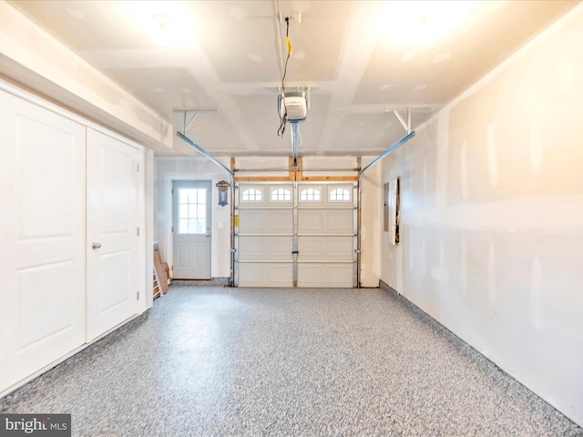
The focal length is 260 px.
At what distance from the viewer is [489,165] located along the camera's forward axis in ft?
6.75

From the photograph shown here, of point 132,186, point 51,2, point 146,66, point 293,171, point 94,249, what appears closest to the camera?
point 51,2

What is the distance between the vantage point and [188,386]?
1906mm

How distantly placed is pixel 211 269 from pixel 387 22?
4.52 meters

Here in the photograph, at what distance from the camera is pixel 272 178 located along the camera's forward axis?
4.92m

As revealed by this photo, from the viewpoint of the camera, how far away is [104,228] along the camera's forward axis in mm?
2543

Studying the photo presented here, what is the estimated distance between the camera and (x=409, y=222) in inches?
139

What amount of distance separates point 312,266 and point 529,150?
143 inches

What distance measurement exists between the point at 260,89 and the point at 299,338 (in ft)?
8.16

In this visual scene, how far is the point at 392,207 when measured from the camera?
401cm

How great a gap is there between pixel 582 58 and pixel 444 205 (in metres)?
1.48

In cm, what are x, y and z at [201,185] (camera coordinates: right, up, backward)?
(-174, 64, -498)

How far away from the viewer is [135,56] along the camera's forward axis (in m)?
1.89

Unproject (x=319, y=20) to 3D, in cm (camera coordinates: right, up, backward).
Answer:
(16, 116, -151)

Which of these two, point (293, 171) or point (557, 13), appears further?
point (293, 171)

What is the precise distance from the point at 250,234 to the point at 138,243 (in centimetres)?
212

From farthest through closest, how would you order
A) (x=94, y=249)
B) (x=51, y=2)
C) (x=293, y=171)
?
(x=293, y=171)
(x=94, y=249)
(x=51, y=2)

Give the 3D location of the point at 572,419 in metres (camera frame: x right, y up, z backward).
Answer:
(1.59, -1.14, -1.46)

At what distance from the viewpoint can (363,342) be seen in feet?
8.52

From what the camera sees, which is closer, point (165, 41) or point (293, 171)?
point (165, 41)

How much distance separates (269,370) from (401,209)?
9.33 feet

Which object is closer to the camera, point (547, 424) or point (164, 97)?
point (547, 424)

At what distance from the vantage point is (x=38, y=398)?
1762 millimetres
